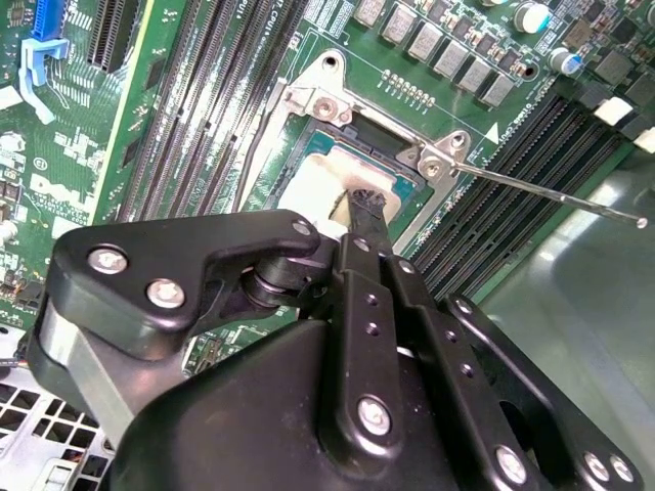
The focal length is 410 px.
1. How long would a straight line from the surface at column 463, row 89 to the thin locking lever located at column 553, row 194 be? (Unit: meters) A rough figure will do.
Approximately 0.06 meters.
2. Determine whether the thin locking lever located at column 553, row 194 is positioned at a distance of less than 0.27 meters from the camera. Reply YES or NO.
YES
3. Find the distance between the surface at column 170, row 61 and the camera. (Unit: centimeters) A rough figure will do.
The depth is 13 centimeters.
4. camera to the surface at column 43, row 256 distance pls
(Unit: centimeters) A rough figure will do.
Around 18 centimeters.
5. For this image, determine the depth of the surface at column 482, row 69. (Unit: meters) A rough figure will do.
About 0.13 meters.
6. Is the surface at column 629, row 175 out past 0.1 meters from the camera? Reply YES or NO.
YES
